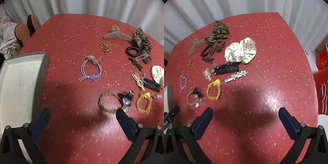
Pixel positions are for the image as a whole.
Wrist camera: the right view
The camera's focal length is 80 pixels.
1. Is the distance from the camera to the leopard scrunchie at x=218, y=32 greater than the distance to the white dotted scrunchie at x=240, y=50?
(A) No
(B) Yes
(B) Yes
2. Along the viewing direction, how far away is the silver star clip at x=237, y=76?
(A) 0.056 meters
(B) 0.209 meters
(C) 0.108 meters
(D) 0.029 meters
(B) 0.209 meters
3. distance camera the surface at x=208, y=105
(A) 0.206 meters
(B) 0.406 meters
(A) 0.206 meters
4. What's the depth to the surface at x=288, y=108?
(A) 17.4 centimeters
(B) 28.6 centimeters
(A) 17.4 centimeters
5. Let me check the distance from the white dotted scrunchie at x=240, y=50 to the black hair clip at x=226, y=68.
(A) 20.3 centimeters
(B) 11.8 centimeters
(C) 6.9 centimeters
(C) 6.9 centimeters
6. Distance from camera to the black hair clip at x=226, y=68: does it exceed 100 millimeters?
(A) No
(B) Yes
(B) Yes
